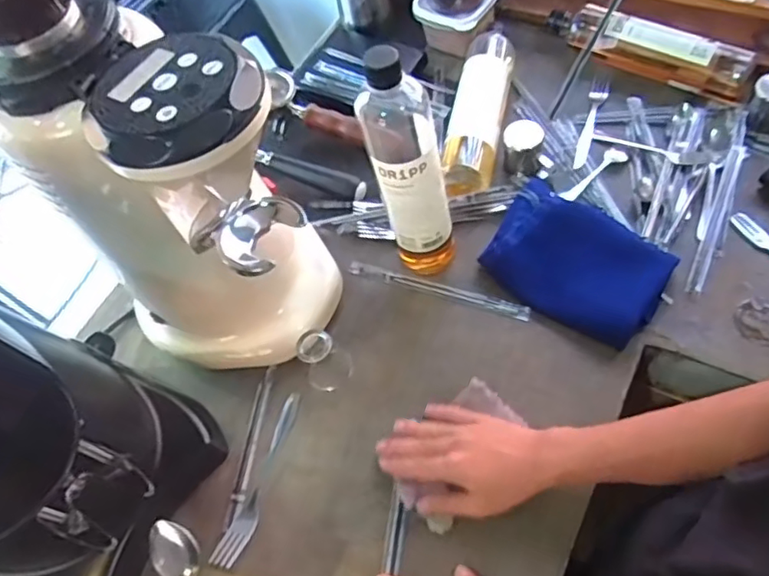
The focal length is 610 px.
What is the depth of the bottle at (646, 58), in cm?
81.4
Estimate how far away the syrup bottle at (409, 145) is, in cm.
59.5
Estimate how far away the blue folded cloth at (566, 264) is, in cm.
67.0
